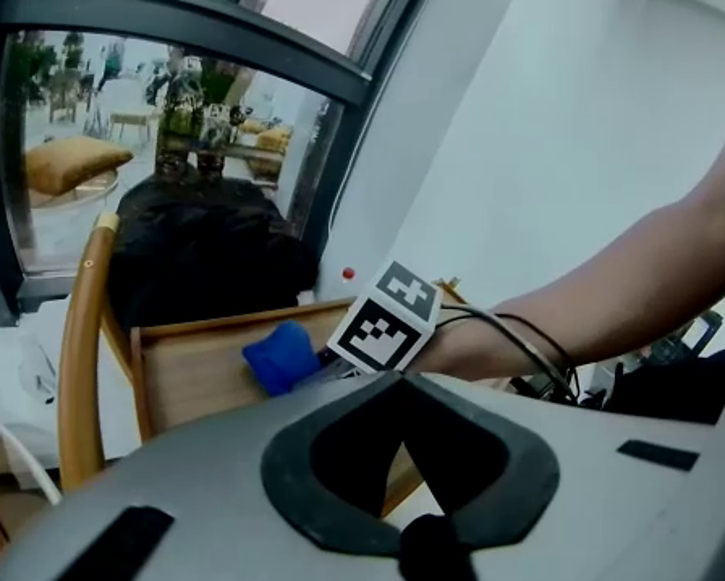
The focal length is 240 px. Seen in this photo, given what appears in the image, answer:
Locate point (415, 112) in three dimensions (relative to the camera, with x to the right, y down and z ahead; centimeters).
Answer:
(11.0, -39.8, 44.9)

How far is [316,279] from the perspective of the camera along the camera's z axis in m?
0.817

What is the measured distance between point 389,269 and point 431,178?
0.363m

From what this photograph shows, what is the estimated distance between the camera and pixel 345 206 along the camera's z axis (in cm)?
66.4

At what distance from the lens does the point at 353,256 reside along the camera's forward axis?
67.1 cm

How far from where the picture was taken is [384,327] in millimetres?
187

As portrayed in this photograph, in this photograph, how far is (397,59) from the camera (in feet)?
1.444

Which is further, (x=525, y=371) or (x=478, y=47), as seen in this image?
(x=478, y=47)

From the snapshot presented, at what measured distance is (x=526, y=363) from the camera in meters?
0.170

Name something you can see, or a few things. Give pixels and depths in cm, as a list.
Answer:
- cloth [280, 355]: 28.6 cm

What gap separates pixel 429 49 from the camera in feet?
1.248

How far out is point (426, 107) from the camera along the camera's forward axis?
427mm

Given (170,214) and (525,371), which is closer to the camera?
(525,371)

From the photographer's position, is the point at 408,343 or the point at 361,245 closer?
the point at 408,343

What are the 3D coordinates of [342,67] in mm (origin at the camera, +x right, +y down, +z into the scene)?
(-63, -511, 428)

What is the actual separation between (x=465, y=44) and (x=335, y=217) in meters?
0.557

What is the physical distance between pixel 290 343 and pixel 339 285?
0.404 m

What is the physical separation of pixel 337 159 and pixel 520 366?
671 millimetres
